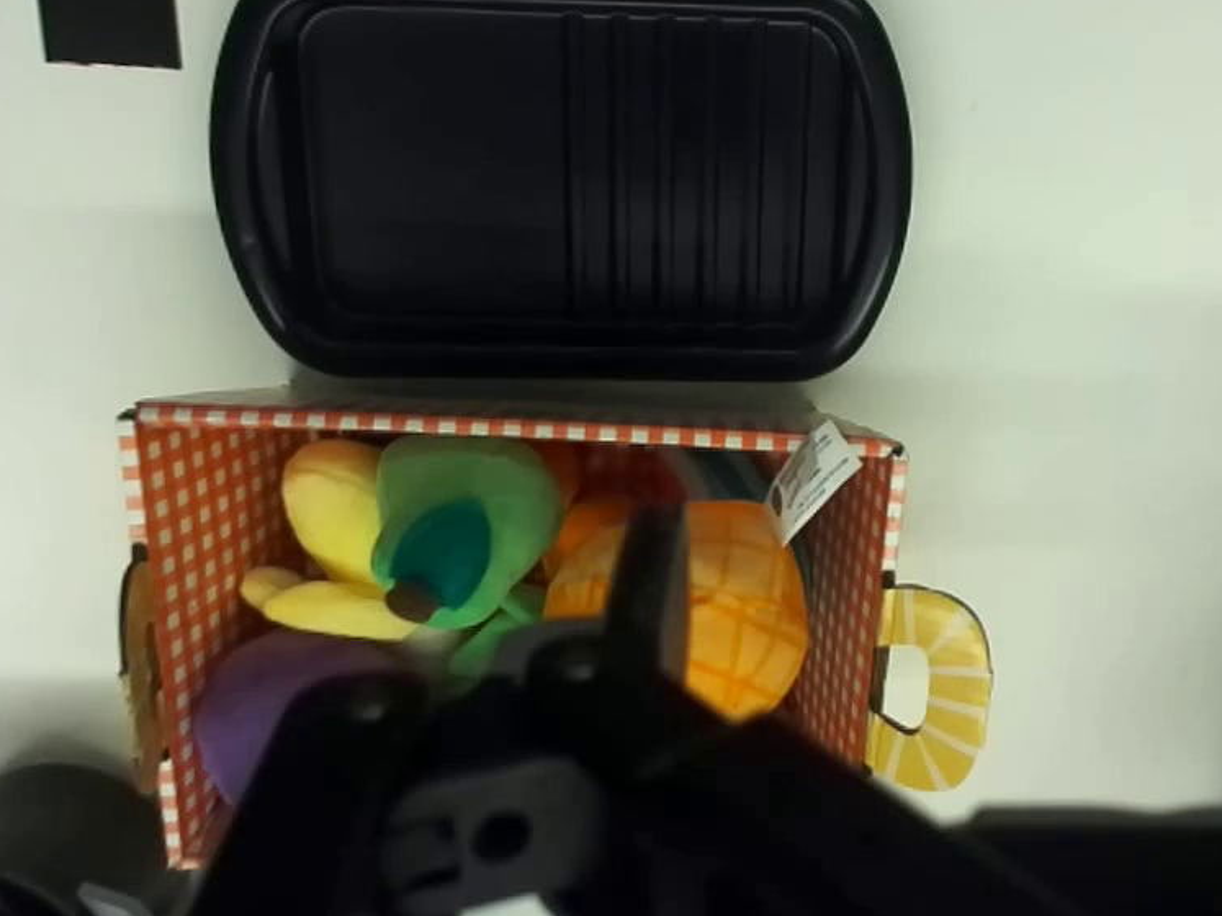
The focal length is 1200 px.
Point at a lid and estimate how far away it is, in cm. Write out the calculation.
Location: (561, 167)
Opposite edges: (214, 163), (910, 182)
Apparent size = √((910 − 214)² + (182 − 163)²) = 696 px
Real size ≈ 25.8 cm
Depth = focal length × real size ÷ apparent size = 1200 × 25.8 ÷ 696 = 44.5 cm
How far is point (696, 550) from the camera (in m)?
0.39
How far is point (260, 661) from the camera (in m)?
0.43
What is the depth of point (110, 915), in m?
0.47
